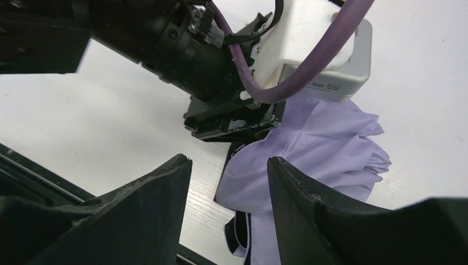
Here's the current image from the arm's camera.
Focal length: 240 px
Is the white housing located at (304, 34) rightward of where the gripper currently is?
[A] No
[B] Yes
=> B
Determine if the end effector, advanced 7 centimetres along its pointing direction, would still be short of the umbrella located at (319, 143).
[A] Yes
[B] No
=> B
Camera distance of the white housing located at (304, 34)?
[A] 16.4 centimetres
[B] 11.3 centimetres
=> B
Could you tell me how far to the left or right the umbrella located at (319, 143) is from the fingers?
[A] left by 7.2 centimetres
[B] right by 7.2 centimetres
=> B
